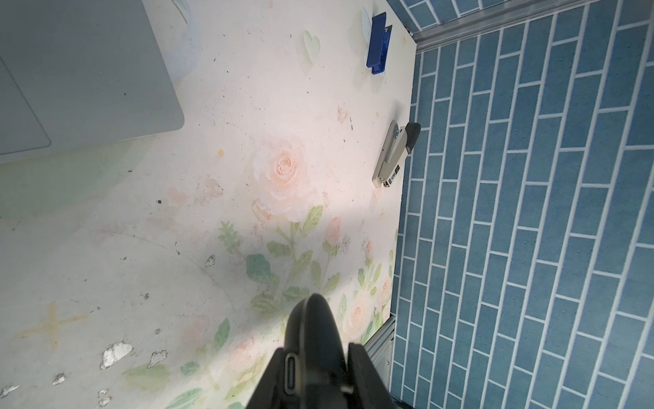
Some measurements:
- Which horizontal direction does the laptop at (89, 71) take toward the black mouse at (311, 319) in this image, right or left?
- right
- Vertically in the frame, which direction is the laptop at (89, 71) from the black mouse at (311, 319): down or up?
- up
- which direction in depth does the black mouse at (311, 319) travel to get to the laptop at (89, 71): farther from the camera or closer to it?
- farther
